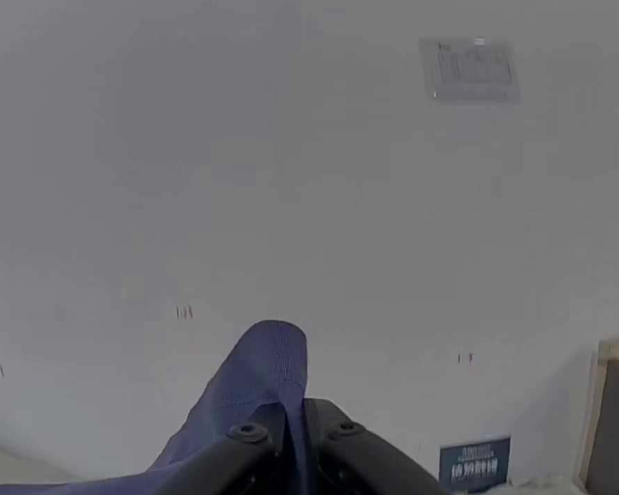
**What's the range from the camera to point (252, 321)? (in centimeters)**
About 84.1 cm.

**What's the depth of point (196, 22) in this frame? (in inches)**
Roughly 32.9 in from the viewpoint.

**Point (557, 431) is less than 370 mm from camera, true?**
no

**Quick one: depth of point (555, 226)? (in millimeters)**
It's 786 mm away.

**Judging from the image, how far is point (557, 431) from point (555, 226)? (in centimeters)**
That's roughly 50.1 cm.

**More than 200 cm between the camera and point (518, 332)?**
no

